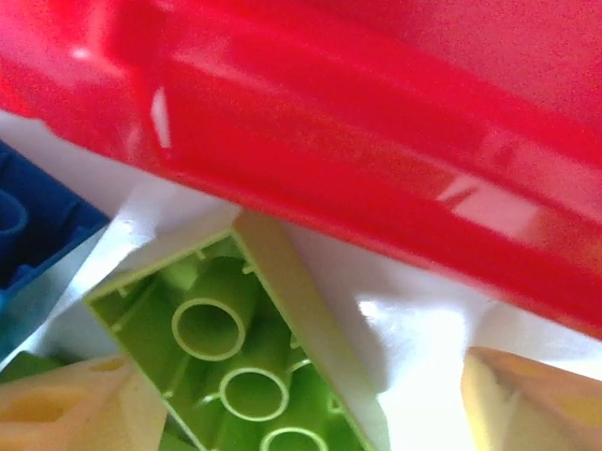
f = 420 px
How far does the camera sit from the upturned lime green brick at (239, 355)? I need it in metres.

0.080 m

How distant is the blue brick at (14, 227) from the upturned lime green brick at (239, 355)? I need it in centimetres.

4.5 cm

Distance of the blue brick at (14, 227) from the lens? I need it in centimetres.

7.3 cm

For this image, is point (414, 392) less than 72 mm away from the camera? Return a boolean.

false

